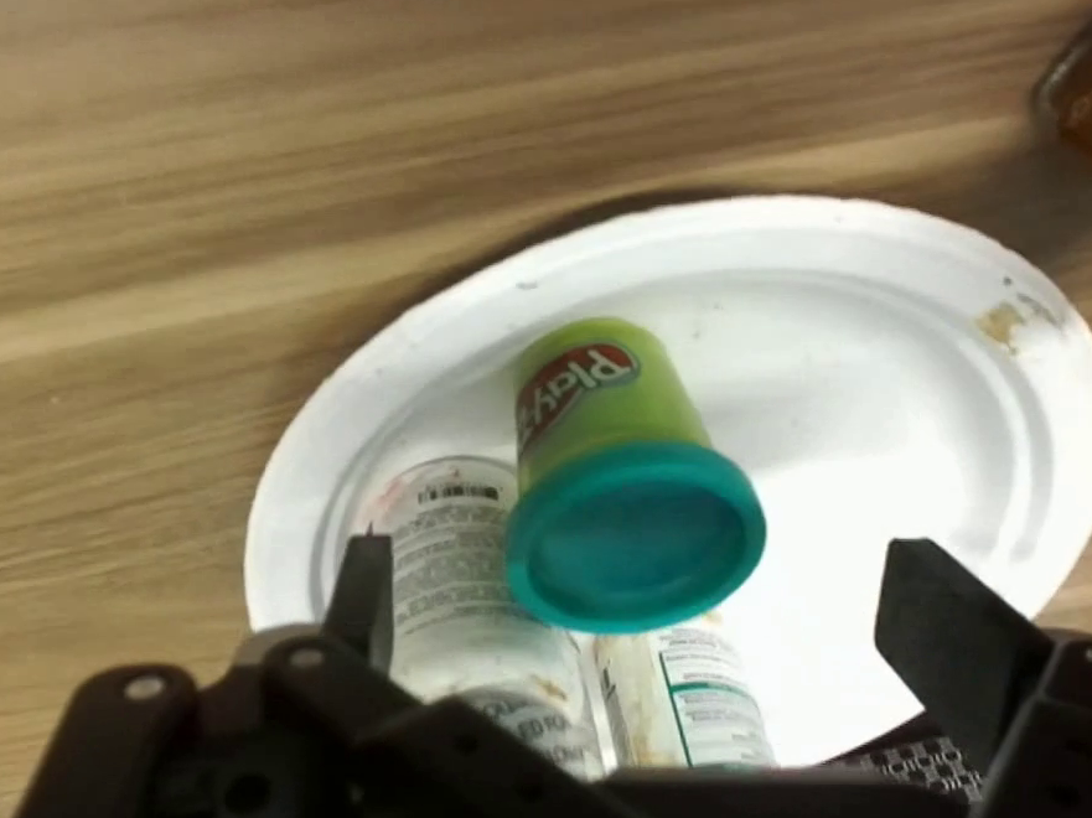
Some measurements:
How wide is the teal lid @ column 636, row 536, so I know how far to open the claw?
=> 4.9 cm
